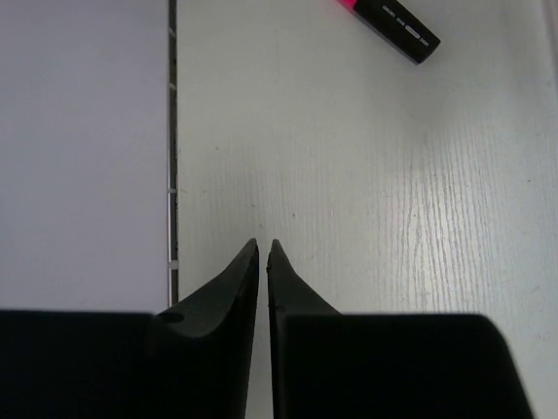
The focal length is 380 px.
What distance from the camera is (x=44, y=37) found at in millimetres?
374

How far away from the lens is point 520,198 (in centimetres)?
28.4

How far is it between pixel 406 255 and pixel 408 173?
6.4 cm

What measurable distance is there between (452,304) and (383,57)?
0.670ft

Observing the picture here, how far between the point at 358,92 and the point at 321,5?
8.6 cm

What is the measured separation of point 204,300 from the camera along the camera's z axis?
0.290 ft

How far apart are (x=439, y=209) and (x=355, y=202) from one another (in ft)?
0.210

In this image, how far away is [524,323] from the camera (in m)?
0.276

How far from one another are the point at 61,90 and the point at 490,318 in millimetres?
423

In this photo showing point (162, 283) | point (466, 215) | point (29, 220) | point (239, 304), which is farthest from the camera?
point (29, 220)

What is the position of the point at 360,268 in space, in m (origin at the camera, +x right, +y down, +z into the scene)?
(0.064, 0.046, 0.300)

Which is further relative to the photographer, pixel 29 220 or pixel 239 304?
pixel 29 220

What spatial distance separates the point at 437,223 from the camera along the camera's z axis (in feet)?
0.962

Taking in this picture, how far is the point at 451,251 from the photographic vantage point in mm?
289

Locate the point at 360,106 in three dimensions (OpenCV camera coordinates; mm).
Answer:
(67, -84, 312)

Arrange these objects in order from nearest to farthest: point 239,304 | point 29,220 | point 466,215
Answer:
point 239,304, point 466,215, point 29,220

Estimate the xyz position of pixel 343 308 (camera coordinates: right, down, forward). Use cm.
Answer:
(5.0, 7.8, 29.9)

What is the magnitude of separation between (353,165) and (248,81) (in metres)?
0.117

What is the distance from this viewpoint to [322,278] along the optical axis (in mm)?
305

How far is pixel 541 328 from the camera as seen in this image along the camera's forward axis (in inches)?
10.77

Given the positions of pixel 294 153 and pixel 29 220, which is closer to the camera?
pixel 294 153

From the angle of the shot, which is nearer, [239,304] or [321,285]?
[239,304]

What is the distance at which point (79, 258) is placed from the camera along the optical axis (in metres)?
0.343
